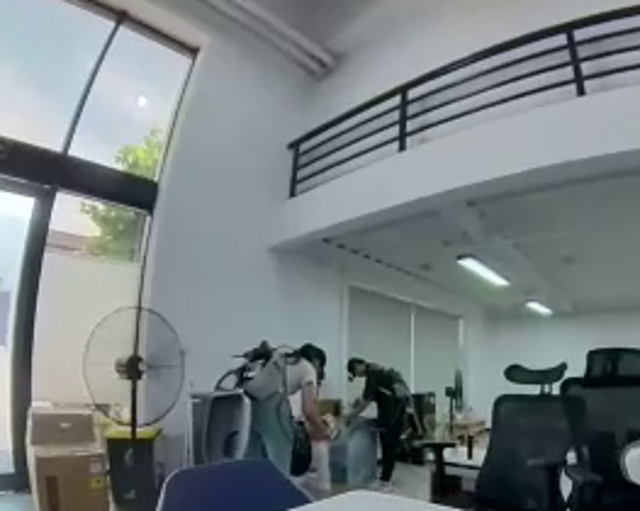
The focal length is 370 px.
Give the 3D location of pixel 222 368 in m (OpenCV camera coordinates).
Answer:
(-1.018, 1.099, 3.695)

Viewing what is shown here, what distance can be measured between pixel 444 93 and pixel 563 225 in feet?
5.824

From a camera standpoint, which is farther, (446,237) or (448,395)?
(448,395)

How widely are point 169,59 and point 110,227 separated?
82.33 inches

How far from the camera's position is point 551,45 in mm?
2529

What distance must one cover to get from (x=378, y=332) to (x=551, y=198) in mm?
3189

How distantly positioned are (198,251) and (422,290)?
3704 millimetres

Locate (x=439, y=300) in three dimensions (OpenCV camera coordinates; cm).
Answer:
(202.1, 73.4, 607.5)

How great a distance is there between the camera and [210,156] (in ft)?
13.641

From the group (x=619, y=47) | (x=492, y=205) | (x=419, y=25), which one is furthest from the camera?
(x=419, y=25)

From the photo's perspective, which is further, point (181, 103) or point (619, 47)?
point (181, 103)

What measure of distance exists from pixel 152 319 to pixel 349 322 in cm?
255.9

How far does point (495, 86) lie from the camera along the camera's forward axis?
2832mm

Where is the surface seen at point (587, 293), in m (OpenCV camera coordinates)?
(3.881, 0.391, 4.458)

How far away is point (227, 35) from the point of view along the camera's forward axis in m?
4.561

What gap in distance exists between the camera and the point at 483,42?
122.52 inches

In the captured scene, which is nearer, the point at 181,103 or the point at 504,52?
the point at 504,52

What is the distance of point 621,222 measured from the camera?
2.804 metres

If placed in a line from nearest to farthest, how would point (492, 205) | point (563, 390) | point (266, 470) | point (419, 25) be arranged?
point (266, 470) < point (563, 390) < point (492, 205) < point (419, 25)

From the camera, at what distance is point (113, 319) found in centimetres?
333.8

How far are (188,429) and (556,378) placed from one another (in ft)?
9.369

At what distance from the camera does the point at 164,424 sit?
309.3 cm

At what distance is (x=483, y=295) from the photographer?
5562 mm
